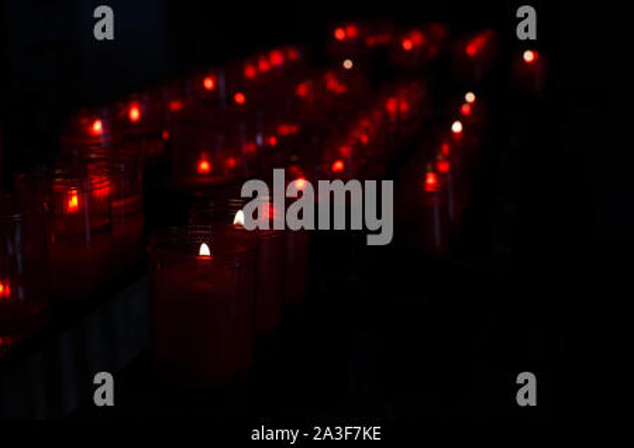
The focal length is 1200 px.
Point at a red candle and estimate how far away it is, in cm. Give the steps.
Location: (202, 305)
Endpoints: (199, 226), (203, 385)
Span in the image = √((203 - 199)² + (385 - 226)²) = 159 px
Actual span ≈ 10.0 cm
Distance = focal length × actual span / span in the image = 1200 × 10.0 / 159 = 75.5 cm
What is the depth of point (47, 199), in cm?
78.5
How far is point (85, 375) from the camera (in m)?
0.82
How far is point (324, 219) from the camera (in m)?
1.00
